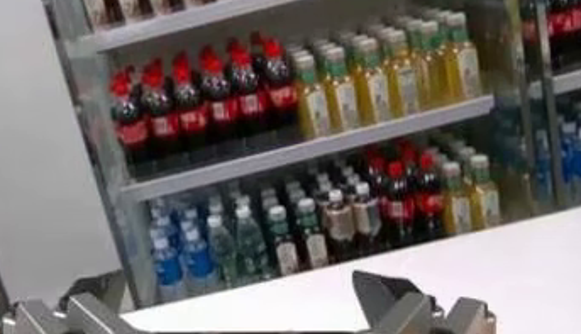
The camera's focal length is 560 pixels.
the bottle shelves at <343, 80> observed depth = 51.3 inches.
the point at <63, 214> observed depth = 71.5 inches.
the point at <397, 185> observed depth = 54.0 inches.
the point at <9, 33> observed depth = 64.2 inches.
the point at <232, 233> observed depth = 53.2 inches.
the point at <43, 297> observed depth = 74.3 inches.
